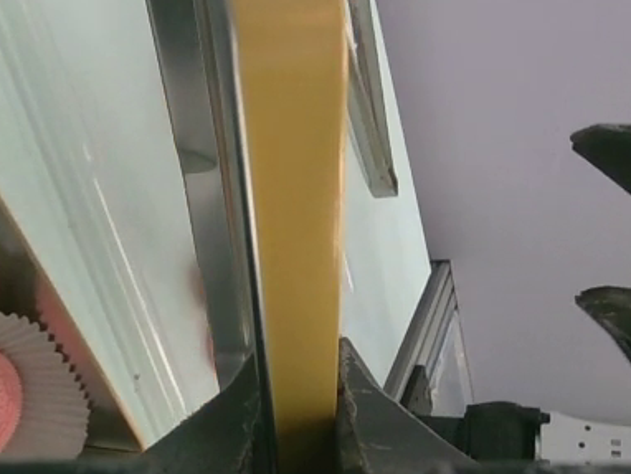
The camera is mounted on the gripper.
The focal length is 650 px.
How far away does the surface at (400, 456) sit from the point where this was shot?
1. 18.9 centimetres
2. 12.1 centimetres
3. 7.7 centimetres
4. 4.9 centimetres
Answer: 3
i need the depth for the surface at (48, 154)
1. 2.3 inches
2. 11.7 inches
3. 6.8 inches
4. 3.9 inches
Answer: 2
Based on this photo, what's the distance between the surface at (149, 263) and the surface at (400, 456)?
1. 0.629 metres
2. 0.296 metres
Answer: 2
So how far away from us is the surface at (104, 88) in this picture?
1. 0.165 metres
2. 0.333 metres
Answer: 2
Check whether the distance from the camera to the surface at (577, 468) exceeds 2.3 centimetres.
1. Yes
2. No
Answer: 1
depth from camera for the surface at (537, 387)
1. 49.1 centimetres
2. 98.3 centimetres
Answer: 2
